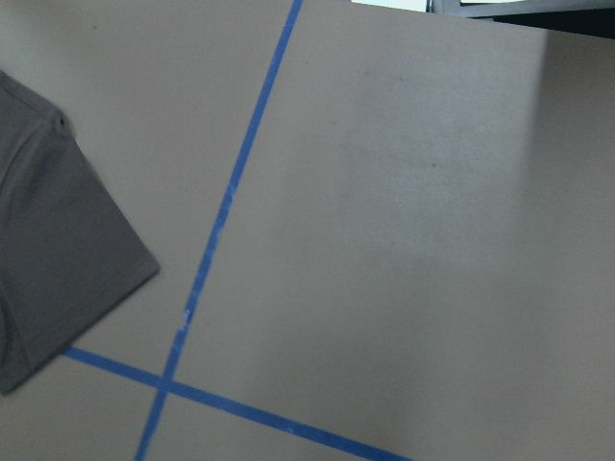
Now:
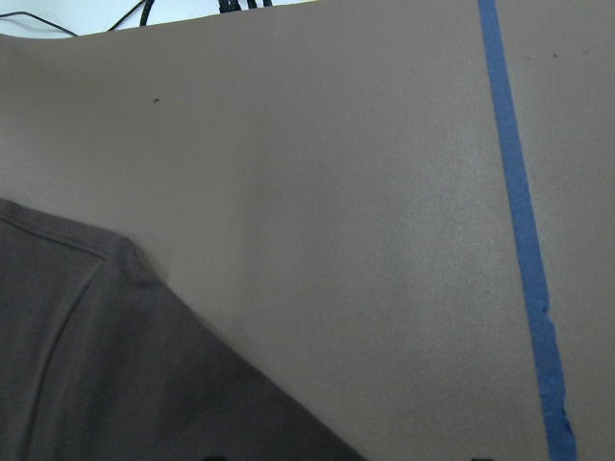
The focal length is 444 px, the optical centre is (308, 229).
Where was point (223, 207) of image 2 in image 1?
[112, 106]
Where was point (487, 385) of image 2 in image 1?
[194, 217]
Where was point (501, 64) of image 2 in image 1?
[281, 59]
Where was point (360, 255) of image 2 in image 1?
[167, 148]
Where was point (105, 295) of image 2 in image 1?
[42, 138]
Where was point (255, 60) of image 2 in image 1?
[157, 16]
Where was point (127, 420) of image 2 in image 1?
[42, 198]
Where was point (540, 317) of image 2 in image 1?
[229, 195]
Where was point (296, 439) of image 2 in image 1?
[110, 221]
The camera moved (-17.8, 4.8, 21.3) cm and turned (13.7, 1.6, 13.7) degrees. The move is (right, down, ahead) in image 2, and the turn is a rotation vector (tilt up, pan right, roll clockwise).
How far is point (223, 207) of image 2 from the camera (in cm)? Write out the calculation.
In image 1: (112, 106)
Lens distortion: small
With the camera's turn undone = (112, 106) rotated by (-13.7, -1.6, -13.7) degrees = (91, 264)
Parallax in x = 91 − 223 = -132 px
Pixels from centre = 91 − 308 = -217 px
Depth = (focal length × move right − pixels from centre × move ahead) ÷ parallax = (444 × (-17.8) − (-217) × 21.3) ÷ (-132) = (-7903.2 − (-4622.1)) ÷ (-132) = -3281.1 ÷ (-132) = 24.9 cm
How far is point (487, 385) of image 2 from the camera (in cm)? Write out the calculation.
In image 1: (194, 217)
Lens distortion: small
With the camera's turn undone = (194, 217) rotated by (-13.7, -1.6, -13.7) degrees = (191, 354)
Parallax in x = 191 − 487 = -296 px
Pixels from centre = 191 − 308 = -117 px
Depth = (focal length × move right − pixels from centre × move ahead) ÷ parallax = (444 × (-17.8) − (-117) × 21.3) ÷ (-296) = (-7903.2 − (-2492.1)) ÷ (-296) = -5411.1 ÷ (-296) = 18.3 cm
